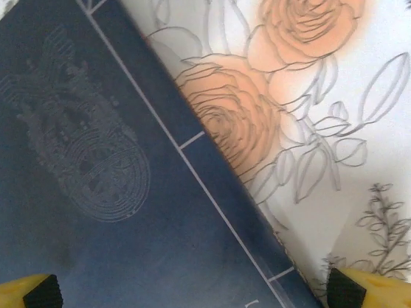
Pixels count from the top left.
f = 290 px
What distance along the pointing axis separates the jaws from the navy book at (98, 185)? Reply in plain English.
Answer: I'd say 2.2 centimeters.
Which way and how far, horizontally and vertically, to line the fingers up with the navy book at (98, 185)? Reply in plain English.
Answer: Roughly 3.3 centimeters to the left and 2.6 centimeters up.
